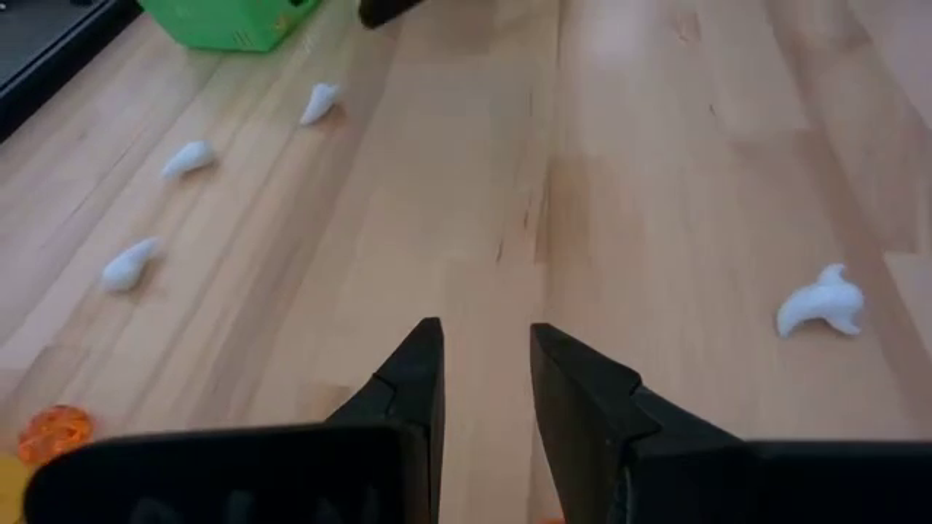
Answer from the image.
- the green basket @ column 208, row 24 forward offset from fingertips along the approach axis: 11.4 inches
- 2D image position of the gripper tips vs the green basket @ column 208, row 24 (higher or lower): Lower
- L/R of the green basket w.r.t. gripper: Left
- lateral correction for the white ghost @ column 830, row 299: Right 4.9 inches
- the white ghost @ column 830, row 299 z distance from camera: 6.8 inches
